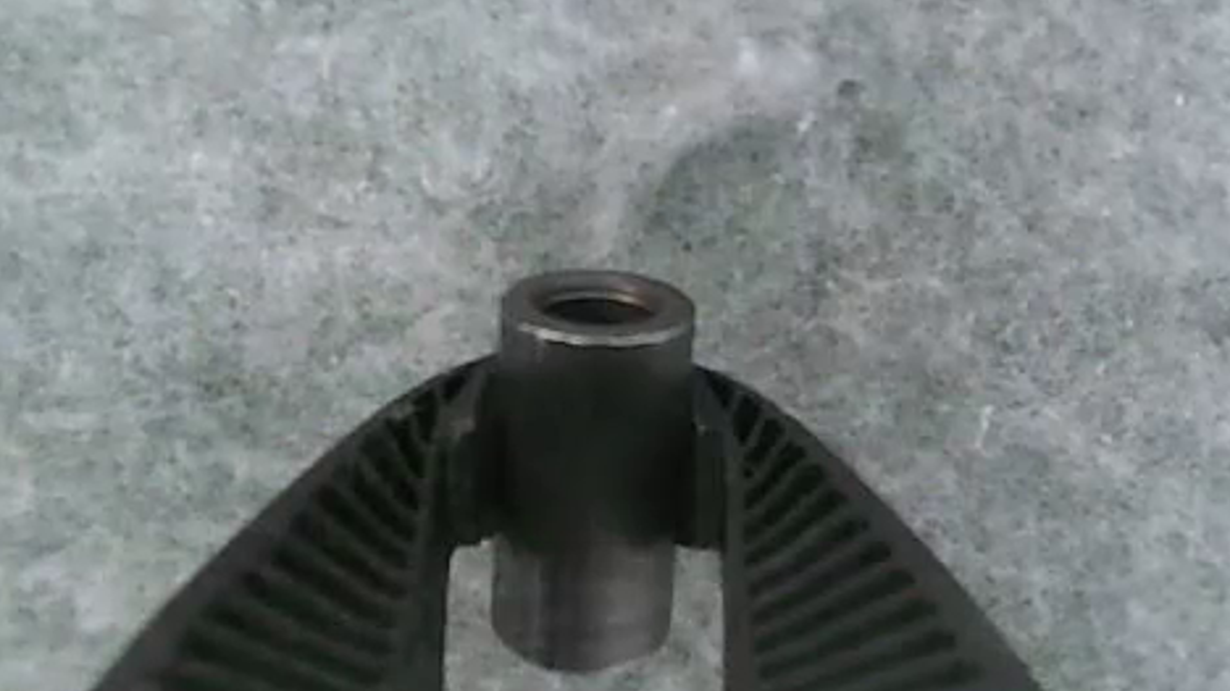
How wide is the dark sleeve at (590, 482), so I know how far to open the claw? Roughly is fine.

roughly 2 cm

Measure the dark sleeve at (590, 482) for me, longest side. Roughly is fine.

roughly 4 cm

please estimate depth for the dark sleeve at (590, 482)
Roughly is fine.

roughly 11 cm

